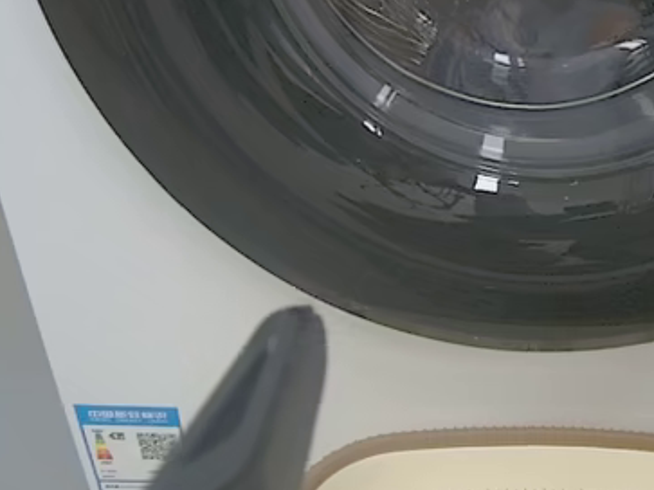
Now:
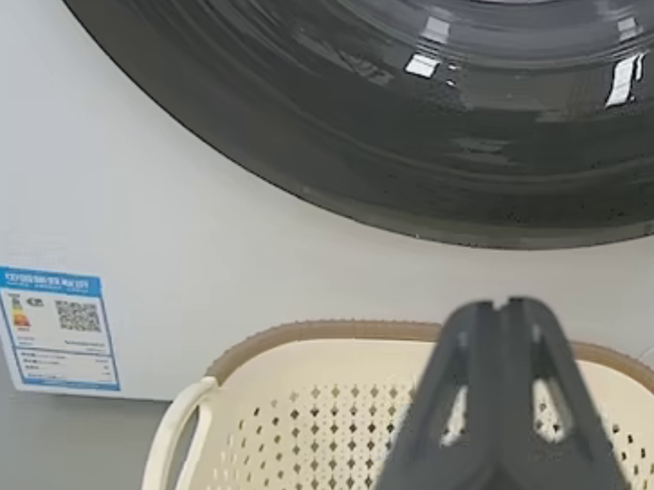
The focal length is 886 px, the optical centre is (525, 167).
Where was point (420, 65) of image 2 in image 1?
[485, 184]
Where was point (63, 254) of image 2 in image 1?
[141, 388]
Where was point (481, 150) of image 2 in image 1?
[537, 257]
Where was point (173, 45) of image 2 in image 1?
[238, 186]
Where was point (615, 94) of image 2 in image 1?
out of view
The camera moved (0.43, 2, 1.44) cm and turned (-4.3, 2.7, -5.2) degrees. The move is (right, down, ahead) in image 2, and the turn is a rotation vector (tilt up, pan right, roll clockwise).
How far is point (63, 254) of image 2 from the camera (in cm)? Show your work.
Match in image 1: (141, 388)
Lens distortion: small
Without the rotation = (141, 388) rotated by (4.3, -2.7, 5.2) degrees = (81, 285)
Parallax in y = 285 - 254 = 31 px
Pixels from centre = 285 - 167 = 118 px
Depth = (focal length · move down - pixels from centre · move ahead) / parallax = (886 · 2 - 118 · 1.44) / 31 = (1772 - 169.92) / 31 = 1602.08 / 31 = 51.7 cm
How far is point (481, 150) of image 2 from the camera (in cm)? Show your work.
Match in image 1: (537, 257)
Lens distortion: small
Without the rotation = (537, 257) rotated by (4.3, -2.7, 5.2) degrees = (490, 189)
Parallax in y = 189 - 150 = 39 px
Pixels from centre = 189 - 167 = 22 px
Depth = (focal length · move down - pixels from centre · move ahead) / parallax = (886 · 2 - 22 · 1.44) / 39 = (1772 - 31.68) / 39 = 1740.32 / 39 = 44.6 cm
